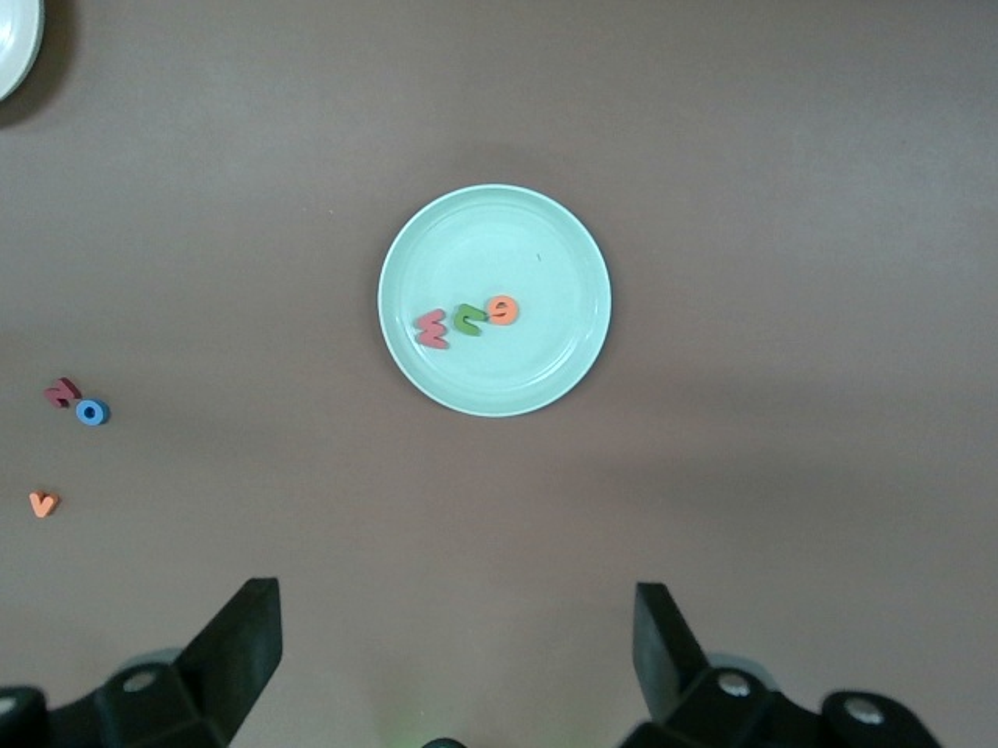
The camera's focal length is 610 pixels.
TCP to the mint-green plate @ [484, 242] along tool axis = 37.7 cm
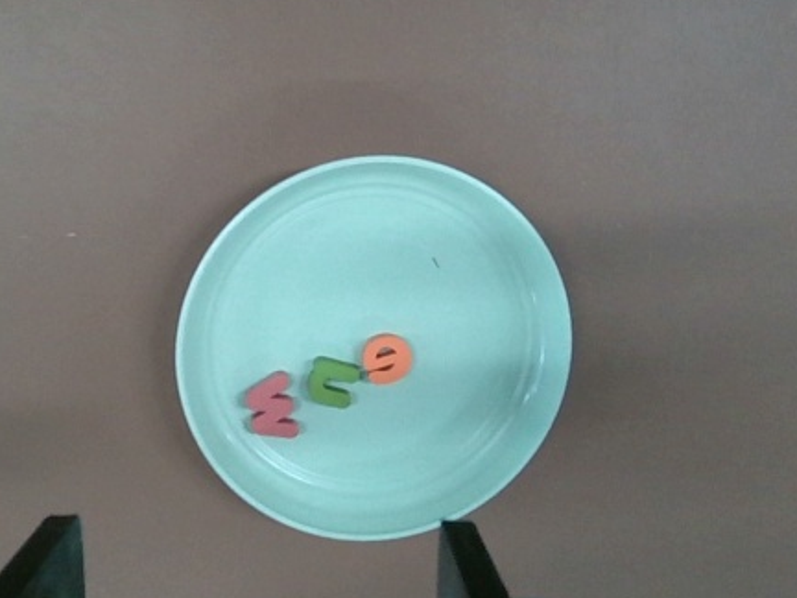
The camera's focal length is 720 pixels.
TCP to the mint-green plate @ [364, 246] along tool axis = 20.7 cm
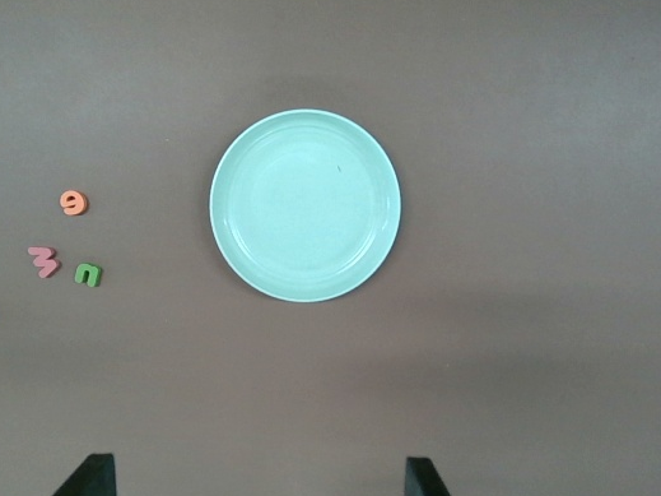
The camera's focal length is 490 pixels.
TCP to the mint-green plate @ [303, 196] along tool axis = 38.3 cm
